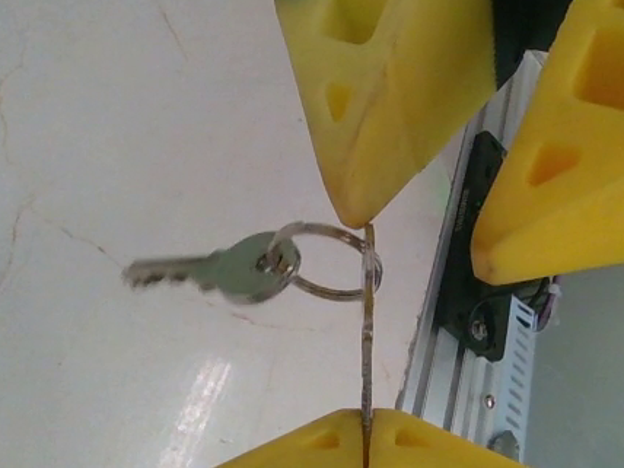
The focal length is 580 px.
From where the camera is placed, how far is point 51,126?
0.861 ft

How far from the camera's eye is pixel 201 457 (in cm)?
26.2

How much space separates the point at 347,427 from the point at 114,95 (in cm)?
24.6

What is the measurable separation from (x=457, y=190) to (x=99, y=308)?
0.30m

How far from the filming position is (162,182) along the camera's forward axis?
28.9cm

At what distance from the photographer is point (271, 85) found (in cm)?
35.7

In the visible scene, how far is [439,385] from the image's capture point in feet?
1.23

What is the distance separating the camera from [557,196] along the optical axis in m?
0.07

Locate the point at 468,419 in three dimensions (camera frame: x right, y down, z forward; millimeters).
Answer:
(107, 126, 384)

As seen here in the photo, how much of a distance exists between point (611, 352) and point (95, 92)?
0.52m

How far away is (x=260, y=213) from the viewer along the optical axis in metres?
0.32

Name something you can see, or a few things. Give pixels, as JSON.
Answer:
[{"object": "key", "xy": [366, 346]}]

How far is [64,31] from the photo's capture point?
28.0 centimetres

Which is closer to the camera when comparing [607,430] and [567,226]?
[567,226]

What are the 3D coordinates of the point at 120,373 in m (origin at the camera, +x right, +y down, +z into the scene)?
(-0.081, 0.059, 0.251)

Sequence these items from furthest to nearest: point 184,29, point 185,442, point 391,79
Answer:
point 184,29
point 185,442
point 391,79

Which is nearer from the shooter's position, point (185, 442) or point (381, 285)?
point (185, 442)

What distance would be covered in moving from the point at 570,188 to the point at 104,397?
224mm
